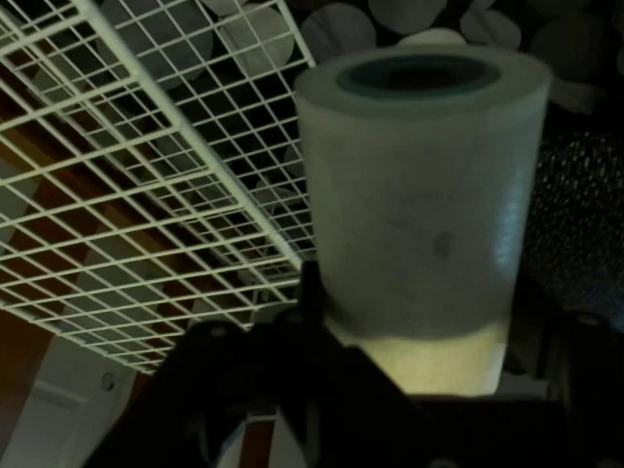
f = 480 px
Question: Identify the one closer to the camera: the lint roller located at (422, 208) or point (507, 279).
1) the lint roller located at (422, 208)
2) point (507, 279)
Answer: 1) the lint roller located at (422, 208)

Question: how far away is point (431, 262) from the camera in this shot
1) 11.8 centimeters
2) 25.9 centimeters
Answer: 1) 11.8 centimeters

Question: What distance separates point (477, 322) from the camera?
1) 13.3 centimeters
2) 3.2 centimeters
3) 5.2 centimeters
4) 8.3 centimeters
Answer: 1) 13.3 centimeters

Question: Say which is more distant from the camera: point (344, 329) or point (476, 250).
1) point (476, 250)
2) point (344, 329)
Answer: 2) point (344, 329)

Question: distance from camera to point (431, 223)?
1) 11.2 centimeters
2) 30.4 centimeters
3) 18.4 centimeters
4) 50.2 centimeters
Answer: 1) 11.2 centimeters

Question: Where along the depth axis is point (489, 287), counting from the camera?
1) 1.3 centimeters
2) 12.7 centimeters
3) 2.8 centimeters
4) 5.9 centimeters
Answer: 2) 12.7 centimeters

